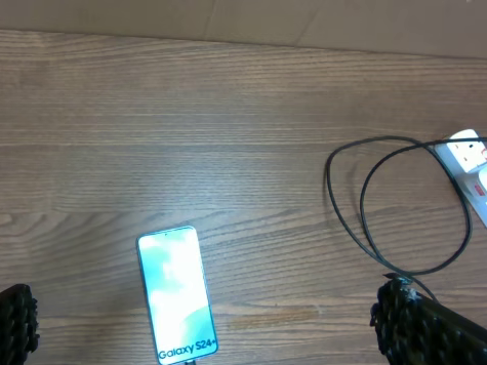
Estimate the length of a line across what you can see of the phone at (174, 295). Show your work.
Physical size ≈ 7.5 cm
Opposite edges: (146, 301), (206, 289)
Size in the image = √((206 − 146)² + (301 − 289)²) = 61 px
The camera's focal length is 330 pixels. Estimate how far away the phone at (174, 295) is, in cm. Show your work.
Depth = focal length × physical size ÷ size in the image = 330 × 7.5 ÷ 61 = 40.6 cm
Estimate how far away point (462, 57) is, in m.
0.577
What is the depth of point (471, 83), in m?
0.569
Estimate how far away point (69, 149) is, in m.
0.435
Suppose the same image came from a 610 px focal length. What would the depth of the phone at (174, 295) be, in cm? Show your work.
Depth = focal length × physical size ÷ size in the image = 610 × 7.5 ÷ 61 = 75.0 cm
